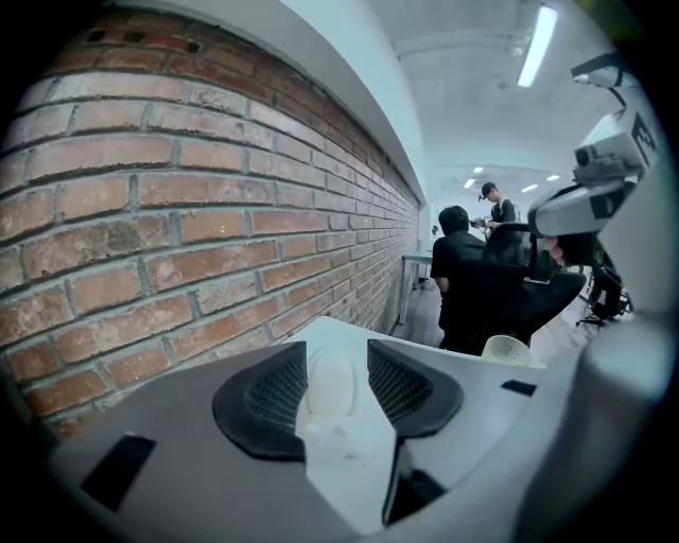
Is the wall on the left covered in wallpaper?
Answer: No, the wall on the left is brick.
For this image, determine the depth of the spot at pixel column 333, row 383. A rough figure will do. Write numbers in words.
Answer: Two hundred fifty-seven millimetres
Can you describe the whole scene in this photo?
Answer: A wide, round-edged view shows two dark gripper fingers over a pale table, with a whitish rounded object between them. A brick wall runs along the left side, and a person in dark clothes sits with their back to the camera. Further back, someone wearing a cap stands in a bright white room with ceiling lights.
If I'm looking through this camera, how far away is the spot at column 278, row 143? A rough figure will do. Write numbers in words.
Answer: Two hundred seventy-five millimetres
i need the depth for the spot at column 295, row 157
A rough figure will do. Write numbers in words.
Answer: Three hundred nineteen millimetres
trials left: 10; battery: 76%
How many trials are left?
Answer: There are 10 trials left.
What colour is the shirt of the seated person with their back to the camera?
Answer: Black
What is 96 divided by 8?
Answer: 96 divided by 8 is 12.
